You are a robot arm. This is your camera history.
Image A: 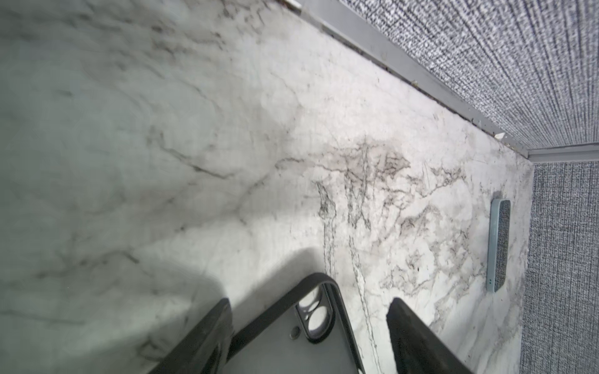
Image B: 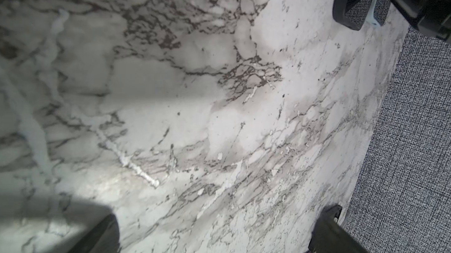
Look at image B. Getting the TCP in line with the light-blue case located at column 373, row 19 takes 199 mm to the right and 61 mm up.
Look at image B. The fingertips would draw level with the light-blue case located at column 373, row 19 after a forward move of 213 mm.
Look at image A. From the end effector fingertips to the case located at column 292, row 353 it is 39 mm.
